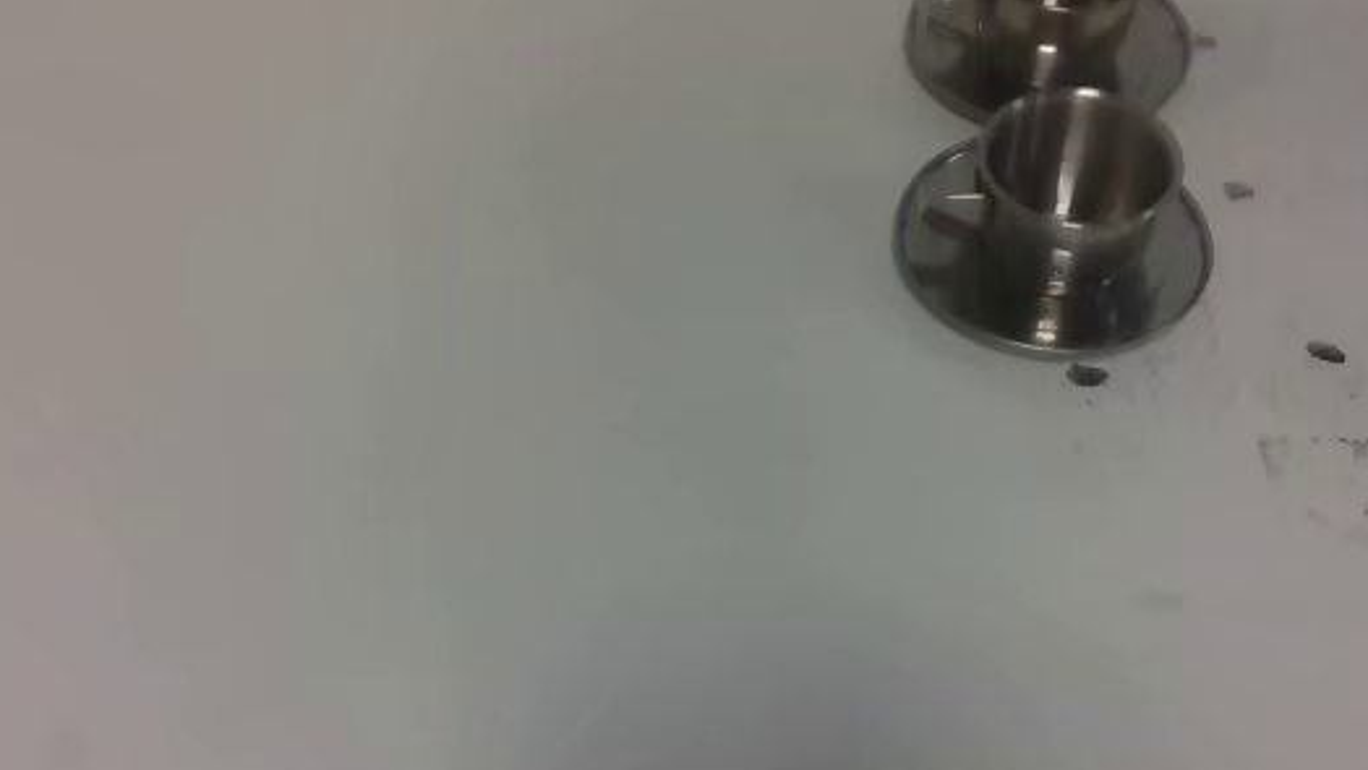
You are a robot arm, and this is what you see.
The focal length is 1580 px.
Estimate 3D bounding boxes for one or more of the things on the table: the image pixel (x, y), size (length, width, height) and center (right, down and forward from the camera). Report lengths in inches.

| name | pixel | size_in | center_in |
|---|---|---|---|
| stainless steel saucer | [941, 262] | [3.6, 2.4, 0.8] | [4.2, -1.4, 18.4] |

